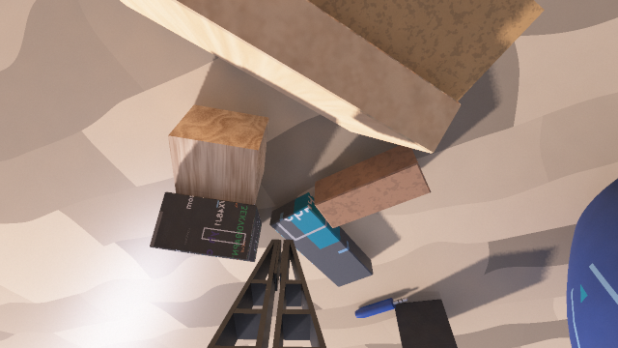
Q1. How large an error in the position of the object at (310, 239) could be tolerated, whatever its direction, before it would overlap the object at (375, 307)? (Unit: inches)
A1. Approx. 2 in.

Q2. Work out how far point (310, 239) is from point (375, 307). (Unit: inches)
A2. Approx. 5 in.

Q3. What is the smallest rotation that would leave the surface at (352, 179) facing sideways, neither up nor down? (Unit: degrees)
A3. Approx. 0°.

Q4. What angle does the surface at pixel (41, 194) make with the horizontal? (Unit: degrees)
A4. Approx. 0°.

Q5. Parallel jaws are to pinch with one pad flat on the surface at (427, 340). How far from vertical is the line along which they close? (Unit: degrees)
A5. Approx. 90°.

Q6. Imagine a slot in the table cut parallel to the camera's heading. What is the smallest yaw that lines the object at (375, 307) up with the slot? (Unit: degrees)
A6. Approx. 51°.

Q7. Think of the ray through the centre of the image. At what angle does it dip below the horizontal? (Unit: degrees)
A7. Approx. 53°.

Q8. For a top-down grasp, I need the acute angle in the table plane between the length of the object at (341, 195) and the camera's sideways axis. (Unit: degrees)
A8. Approx. 31°.

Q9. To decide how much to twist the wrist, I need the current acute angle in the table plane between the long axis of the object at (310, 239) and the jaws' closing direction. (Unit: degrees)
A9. Approx. 54°.

